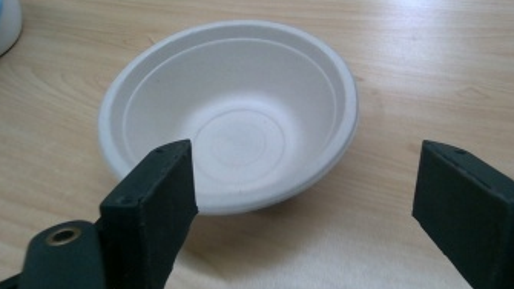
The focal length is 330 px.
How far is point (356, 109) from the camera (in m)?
0.167
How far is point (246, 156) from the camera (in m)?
0.202
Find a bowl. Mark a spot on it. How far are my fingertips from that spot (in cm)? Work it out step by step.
Where the fingertips would meet: at (302, 162), depth: about 11.2 cm
Bowl: at (241, 85), depth: about 22.2 cm
Forward = object depth - fingertip depth = 22.2 - 11.2 = 11.0 cm
Right of the fingertips: about -3.1 cm
Down from the fingertips: about -4.5 cm
Straight-line distance = sqrt(forward^2 + right^2 + down^2) = sqrt(11.0^2 + (-3.1)^2 + (-4.5)^2) = 12.3 cm
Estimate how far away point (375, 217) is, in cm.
17.8
